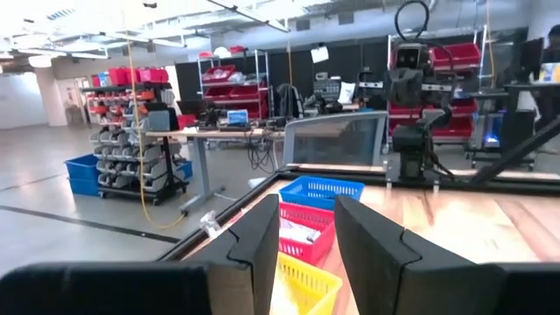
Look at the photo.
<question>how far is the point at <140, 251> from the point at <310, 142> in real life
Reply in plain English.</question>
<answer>Around 5.8 feet, point to point.</answer>
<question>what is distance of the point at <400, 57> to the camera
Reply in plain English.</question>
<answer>Looks like 1.8 feet.</answer>
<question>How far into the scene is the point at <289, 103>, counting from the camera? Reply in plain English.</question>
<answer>12.5 feet or so.</answer>
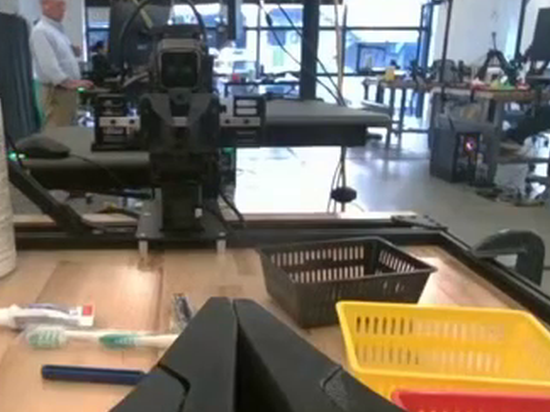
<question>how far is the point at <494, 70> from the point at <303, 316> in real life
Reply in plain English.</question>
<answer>Around 16.2 feet, point to point.</answer>
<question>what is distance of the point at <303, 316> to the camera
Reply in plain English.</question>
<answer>Looks like 1.7 feet.</answer>
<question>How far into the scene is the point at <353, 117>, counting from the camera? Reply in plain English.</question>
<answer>3.8 feet or so.</answer>
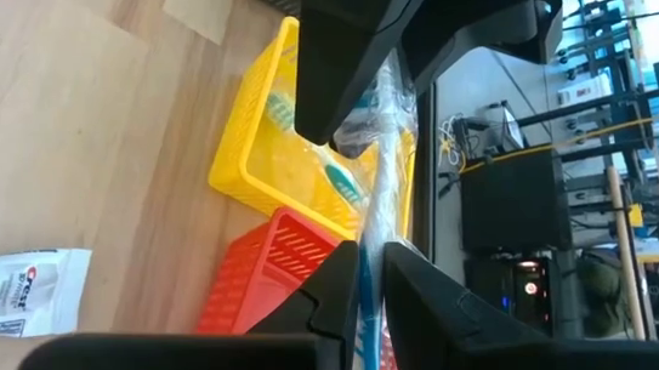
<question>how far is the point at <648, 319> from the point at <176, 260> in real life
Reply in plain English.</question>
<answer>Around 8.5 feet, point to point.</answer>
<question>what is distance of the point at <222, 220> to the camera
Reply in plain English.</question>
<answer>Looks like 0.8 feet.</answer>
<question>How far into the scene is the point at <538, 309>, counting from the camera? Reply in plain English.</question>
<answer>7.0 feet or so.</answer>
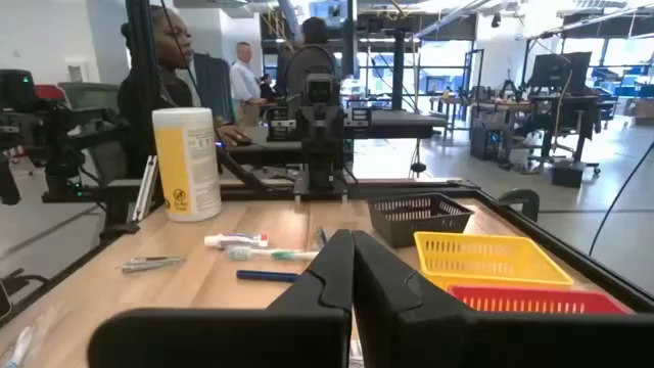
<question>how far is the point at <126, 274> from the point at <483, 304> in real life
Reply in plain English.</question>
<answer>Around 1.5 feet, point to point.</answer>
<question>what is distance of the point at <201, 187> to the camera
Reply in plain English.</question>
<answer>Looks like 2.1 feet.</answer>
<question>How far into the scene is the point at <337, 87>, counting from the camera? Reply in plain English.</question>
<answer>2.0 feet or so.</answer>
